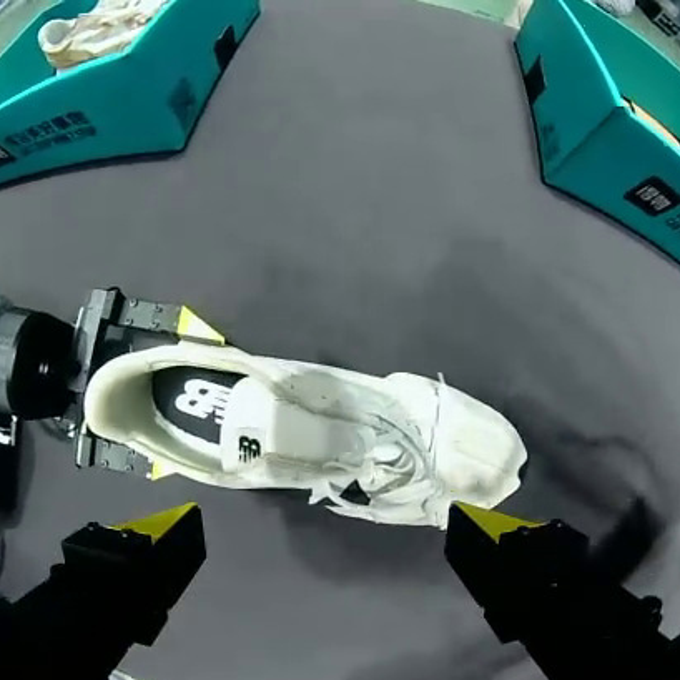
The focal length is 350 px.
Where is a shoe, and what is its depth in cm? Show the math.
Pixel: (318, 431)
Edges: (293, 489), (317, 365)
Size in pixels = √((317 − 293)² + (489 − 365)²) = 126 px
Actual size ≈ 6.9 cm
Distance from the camera = focal length × actual size / size in pixels = 350 × 6.9 / 126 = 19.2 cm
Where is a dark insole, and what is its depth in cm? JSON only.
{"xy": [198, 396], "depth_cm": 23.1}
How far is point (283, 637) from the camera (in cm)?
26.8
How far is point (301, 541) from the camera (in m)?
0.269
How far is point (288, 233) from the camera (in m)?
0.273
